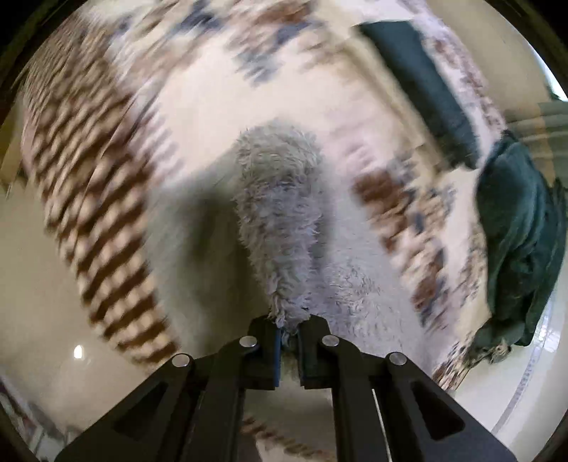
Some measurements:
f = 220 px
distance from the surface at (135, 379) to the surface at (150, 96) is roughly 0.370 metres
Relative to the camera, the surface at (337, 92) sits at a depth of 0.269 metres.
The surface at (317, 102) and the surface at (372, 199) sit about 0.164 metres from each other.
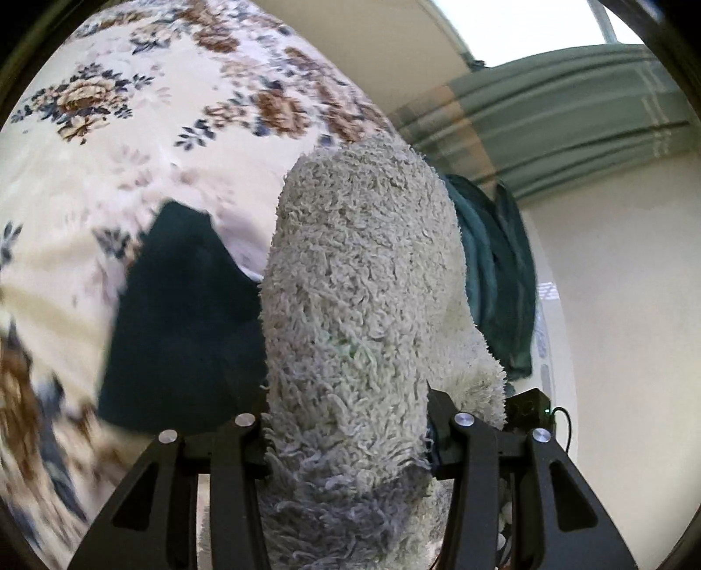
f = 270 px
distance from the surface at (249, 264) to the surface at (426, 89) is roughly 1.231 metres
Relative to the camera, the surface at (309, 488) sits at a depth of 0.065 metres.
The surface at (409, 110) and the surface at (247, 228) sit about 1.152 metres from each other.
